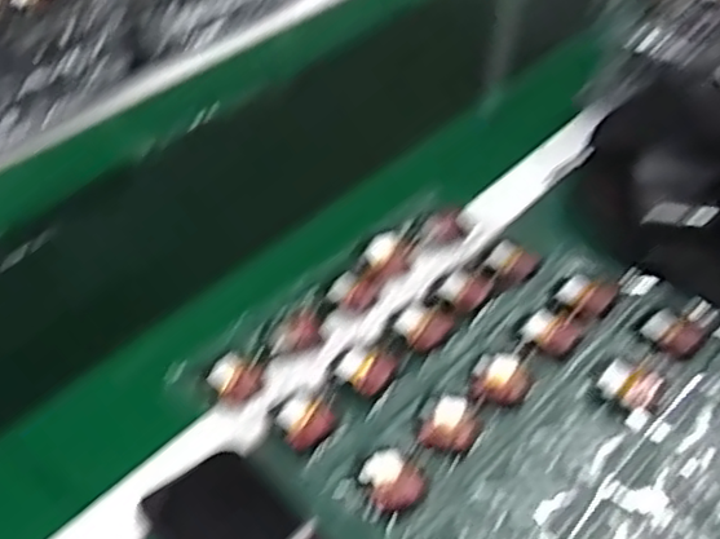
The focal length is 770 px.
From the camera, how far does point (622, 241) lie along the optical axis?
0.658 m

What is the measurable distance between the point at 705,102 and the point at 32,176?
0.681m

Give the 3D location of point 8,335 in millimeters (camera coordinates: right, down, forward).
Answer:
(-396, 73, 823)

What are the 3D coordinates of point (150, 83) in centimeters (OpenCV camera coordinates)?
(-26.4, -23.2, 96.9)

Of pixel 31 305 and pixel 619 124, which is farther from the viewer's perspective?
pixel 31 305

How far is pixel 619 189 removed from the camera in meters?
0.681

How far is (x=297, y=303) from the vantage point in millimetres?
597

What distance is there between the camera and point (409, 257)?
646 millimetres

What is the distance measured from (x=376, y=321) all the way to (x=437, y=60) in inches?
35.50

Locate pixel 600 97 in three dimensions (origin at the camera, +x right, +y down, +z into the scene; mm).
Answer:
(225, -160, 797)

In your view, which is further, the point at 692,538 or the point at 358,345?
the point at 358,345

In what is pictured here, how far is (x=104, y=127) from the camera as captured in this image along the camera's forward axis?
3.124 feet

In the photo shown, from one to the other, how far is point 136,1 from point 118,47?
0.179ft

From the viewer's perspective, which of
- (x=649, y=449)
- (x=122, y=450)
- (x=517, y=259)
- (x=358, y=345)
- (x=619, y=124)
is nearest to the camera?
(x=649, y=449)

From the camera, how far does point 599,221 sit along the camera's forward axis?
0.683 metres

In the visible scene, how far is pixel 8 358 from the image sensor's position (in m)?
0.817

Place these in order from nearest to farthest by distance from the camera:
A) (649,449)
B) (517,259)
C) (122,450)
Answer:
1. (649,449)
2. (517,259)
3. (122,450)

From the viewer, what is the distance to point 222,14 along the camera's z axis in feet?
3.393

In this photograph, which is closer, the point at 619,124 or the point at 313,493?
the point at 313,493

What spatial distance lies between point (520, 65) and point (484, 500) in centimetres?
112.3

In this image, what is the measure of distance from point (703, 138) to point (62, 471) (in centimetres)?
70.2

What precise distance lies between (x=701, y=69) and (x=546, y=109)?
0.587 metres

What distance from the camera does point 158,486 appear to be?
1.459 ft
